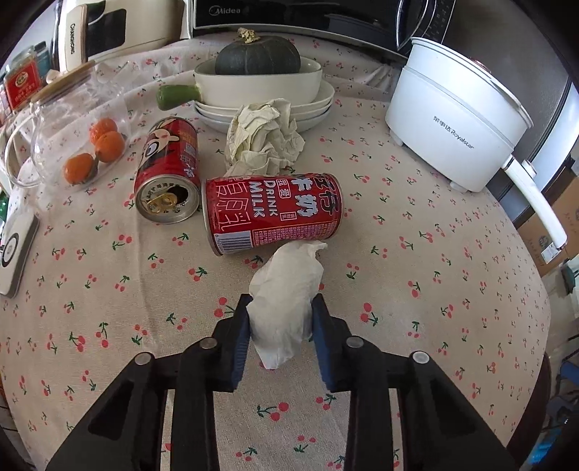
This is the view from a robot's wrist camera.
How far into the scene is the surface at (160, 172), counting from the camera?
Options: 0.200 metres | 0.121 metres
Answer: 0.121 metres
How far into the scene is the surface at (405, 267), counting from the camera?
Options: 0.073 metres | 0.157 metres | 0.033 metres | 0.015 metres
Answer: 0.157 metres
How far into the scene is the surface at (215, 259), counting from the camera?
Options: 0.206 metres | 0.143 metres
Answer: 0.143 metres
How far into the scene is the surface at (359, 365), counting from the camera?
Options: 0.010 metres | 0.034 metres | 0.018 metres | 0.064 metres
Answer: 0.064 metres
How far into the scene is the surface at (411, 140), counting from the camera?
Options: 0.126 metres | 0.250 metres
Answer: 0.250 metres
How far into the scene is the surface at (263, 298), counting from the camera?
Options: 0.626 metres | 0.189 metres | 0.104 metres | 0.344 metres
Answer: 0.104 metres
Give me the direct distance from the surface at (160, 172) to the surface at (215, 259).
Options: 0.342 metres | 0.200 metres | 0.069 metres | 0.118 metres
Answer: 0.069 metres
